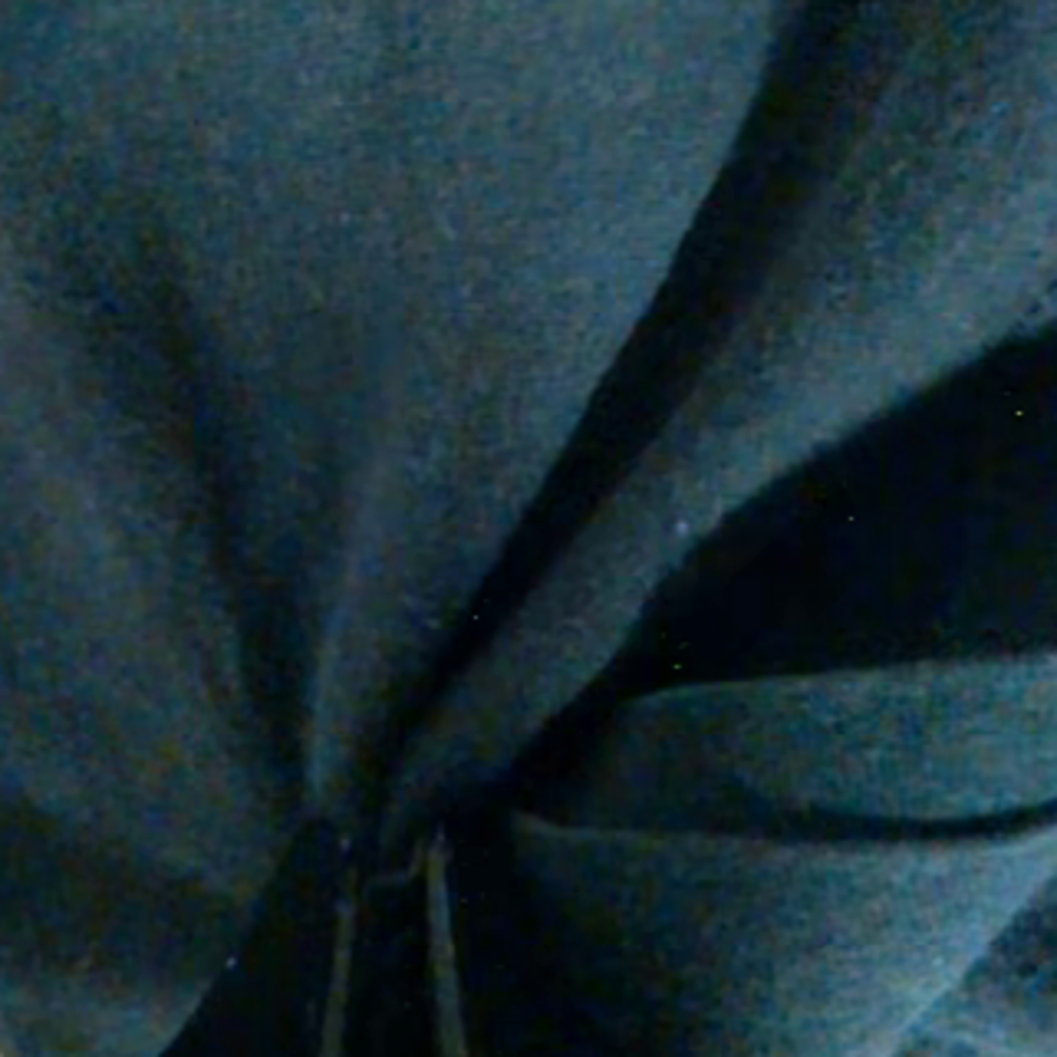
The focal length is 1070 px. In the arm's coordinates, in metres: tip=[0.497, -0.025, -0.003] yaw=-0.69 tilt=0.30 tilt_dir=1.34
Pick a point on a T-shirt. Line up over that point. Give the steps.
T-shirt: pixel (495, 433)
Where the gripper would land: (393, 872)
Offset right in the image ≈ 0.008 m
Offset up in the image ≈ 0.039 m
Image right, in the arm's axes = (cos(yaw), sin(yaw)) = (cos(-0.69), sin(-0.69)) = (0.771, -0.637)
Image up, in the arm's axes = (-sin(yaw), cos(yaw)) = (0.637, 0.771)
Move = offset right × image right + offset up × image up = 0.008 × (0.771, -0.637) + 0.039 × (0.637, 0.771) = (0.031, 0.025) m
New position = tip + move = (0.497, -0.025) + (0.031, 0.025) = (0.528, 0.000) m
Distance to move = √(0.031² + 0.025²) = 0.040 m
Already lined up (within 0.02 m)? 0.040 ≥ 0.02, so no
